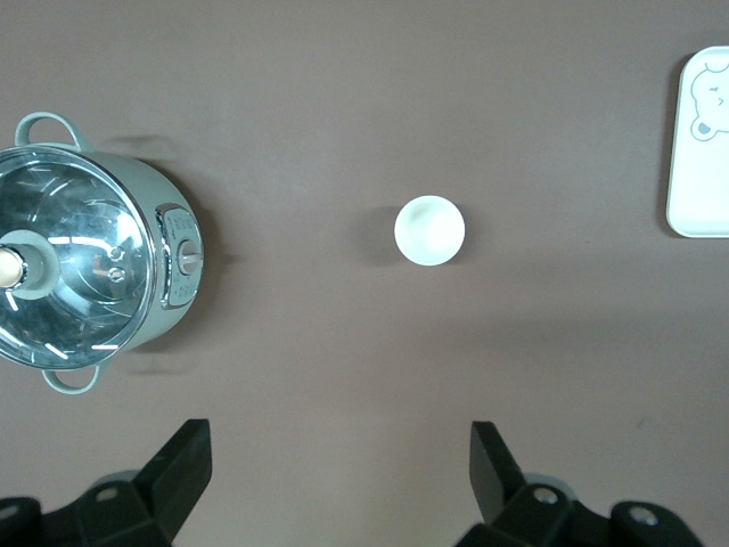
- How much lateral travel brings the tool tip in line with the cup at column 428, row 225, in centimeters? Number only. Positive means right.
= 8.1
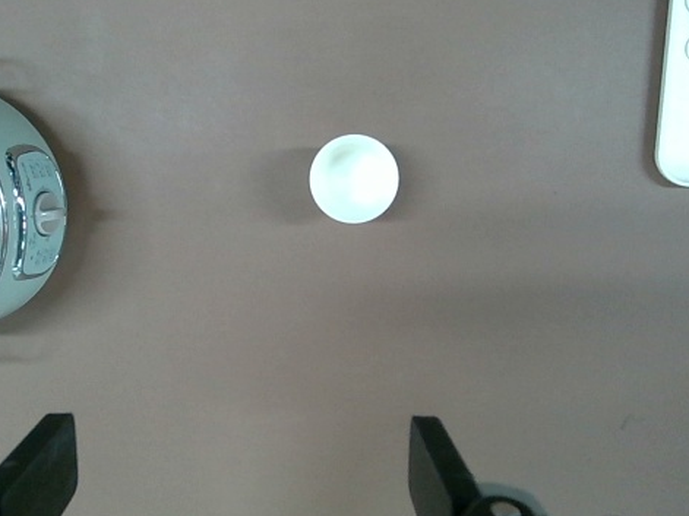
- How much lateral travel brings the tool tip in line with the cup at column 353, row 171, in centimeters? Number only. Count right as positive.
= 7.9
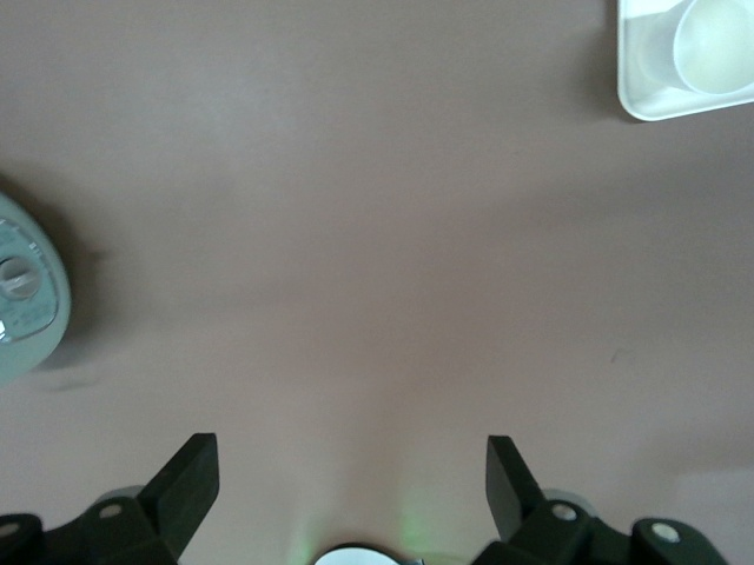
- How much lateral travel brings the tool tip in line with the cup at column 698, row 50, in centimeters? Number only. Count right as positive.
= 27.9
